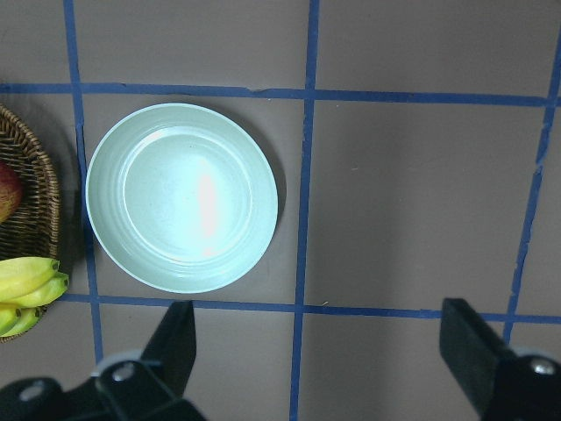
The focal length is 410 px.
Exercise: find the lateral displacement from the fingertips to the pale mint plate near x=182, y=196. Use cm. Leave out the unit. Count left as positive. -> +12.8
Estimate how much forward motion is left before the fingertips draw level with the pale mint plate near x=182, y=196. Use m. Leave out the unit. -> 0.274
